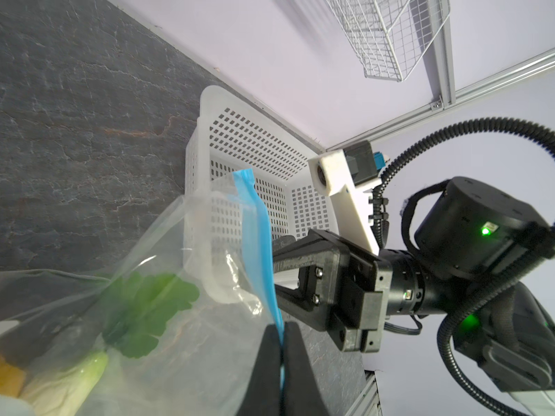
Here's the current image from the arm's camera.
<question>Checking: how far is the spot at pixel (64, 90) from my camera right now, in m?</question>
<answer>0.267 m.</answer>
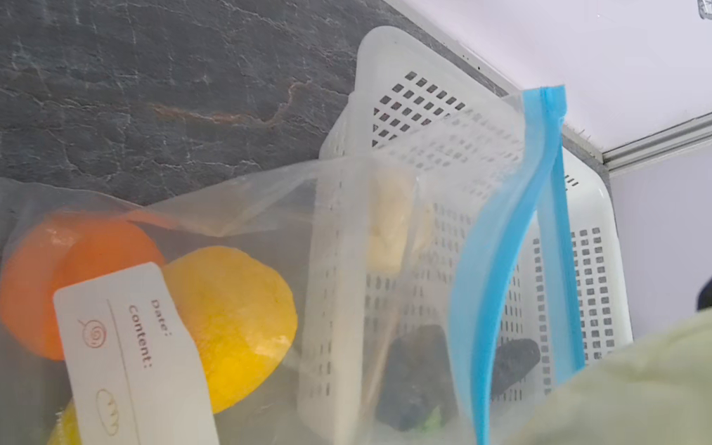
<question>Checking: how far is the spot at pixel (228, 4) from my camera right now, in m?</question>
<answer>0.370 m.</answer>
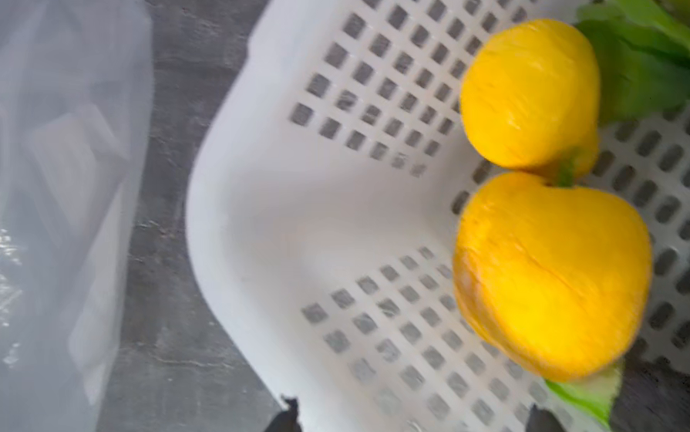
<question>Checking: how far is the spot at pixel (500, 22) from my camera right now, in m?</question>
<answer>0.194 m.</answer>
